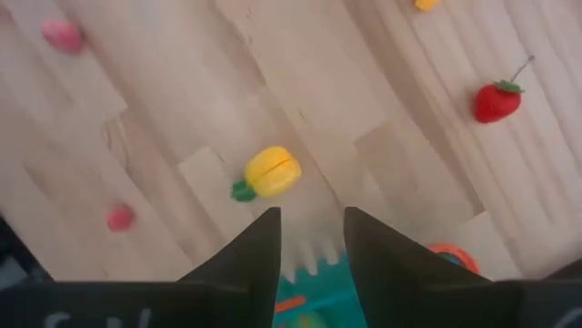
In the gripper's forward direction, the gap from the tips to the small red toy tomato @ (497, 99) measures 8.0 in.
For the TCP to aim directly at the small red toy tomato @ (497, 99), the required in-plane correction is 7.9 in to the right and 0.6 in up.
